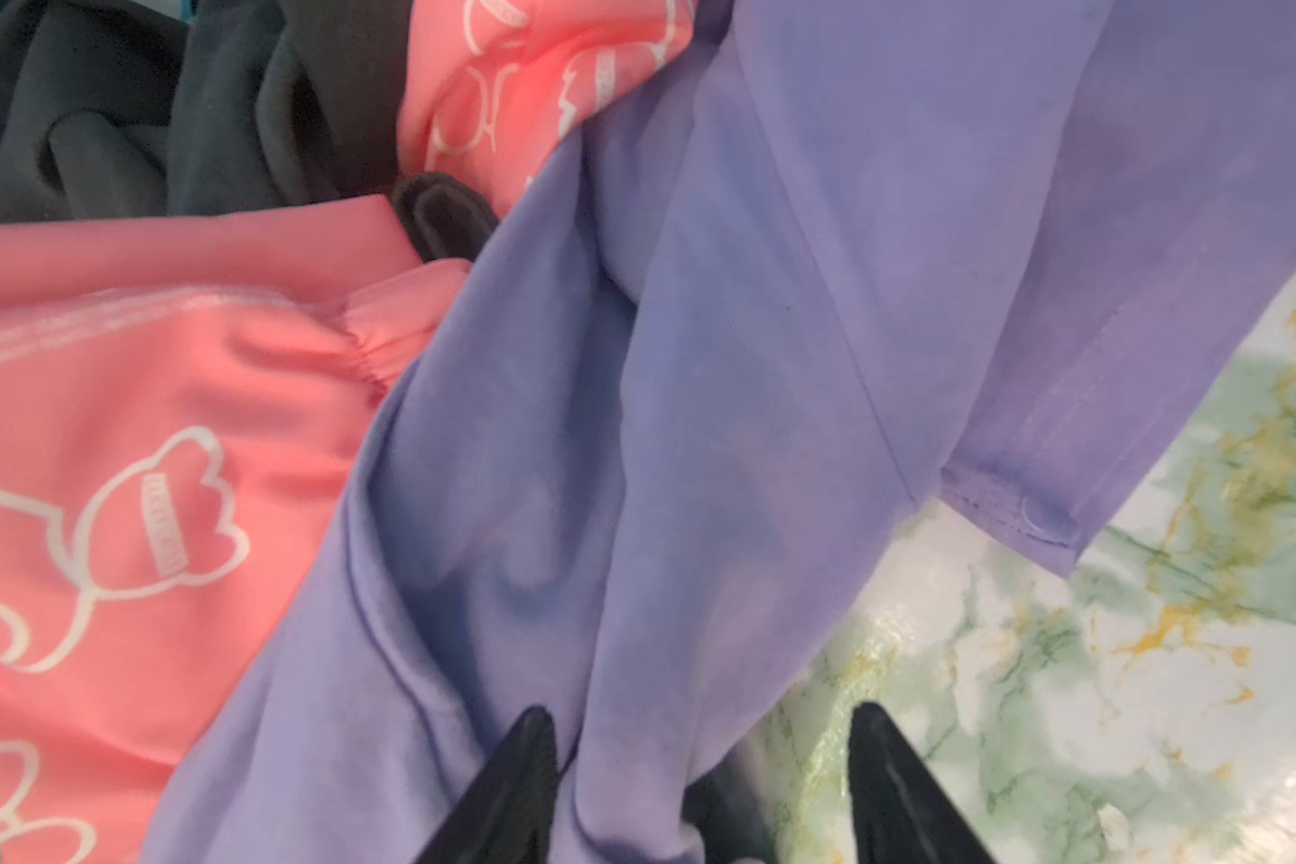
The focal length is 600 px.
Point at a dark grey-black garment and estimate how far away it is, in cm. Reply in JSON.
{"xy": [112, 99], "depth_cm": 25.1}
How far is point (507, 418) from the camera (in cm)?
12.2
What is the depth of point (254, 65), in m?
0.18
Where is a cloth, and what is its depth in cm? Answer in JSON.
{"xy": [814, 335], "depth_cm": 12.4}
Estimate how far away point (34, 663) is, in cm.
12.1
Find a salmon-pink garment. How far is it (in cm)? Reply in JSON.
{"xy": [64, 428], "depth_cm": 11.9}
